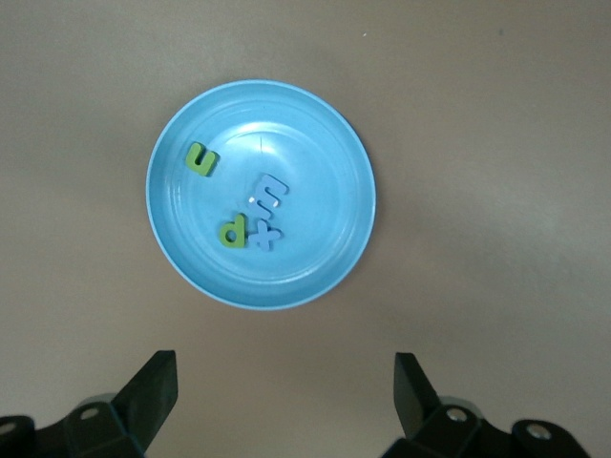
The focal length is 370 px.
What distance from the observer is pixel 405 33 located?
0.30 metres

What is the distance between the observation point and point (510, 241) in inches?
13.45

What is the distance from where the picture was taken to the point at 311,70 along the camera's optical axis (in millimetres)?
315

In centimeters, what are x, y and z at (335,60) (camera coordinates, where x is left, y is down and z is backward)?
(-2.3, -14.6, -31.3)

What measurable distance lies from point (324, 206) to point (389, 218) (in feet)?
0.20

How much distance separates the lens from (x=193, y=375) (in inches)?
15.50

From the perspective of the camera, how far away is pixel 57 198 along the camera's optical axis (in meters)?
0.35

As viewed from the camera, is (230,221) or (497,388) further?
(497,388)

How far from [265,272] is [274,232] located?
0.04 metres

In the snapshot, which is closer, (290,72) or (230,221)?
(290,72)

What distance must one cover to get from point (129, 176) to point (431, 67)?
28.8 centimetres

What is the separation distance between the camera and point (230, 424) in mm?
406

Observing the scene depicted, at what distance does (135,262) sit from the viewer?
1.201 ft

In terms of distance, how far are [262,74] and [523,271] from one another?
30.0cm

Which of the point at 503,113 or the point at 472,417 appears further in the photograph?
the point at 503,113

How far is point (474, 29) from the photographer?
0.988 ft

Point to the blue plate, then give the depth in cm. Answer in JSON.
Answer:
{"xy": [260, 193], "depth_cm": 33.2}

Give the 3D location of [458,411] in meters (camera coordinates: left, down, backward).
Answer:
(-0.043, 0.051, -0.104)
